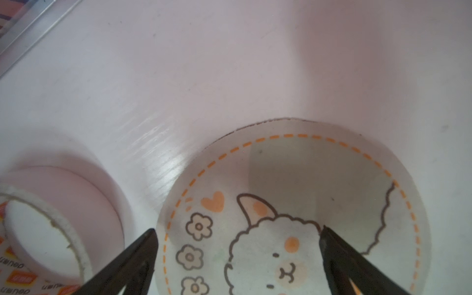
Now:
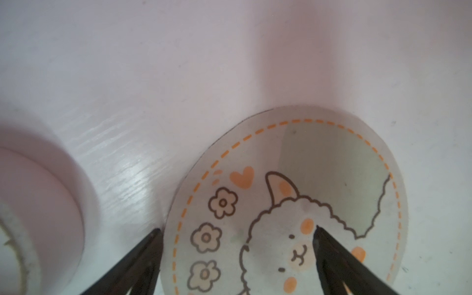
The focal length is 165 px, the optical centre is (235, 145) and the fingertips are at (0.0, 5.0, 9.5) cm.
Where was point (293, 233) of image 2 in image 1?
[277, 252]
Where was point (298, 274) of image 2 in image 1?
[289, 291]
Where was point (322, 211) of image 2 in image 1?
[308, 229]
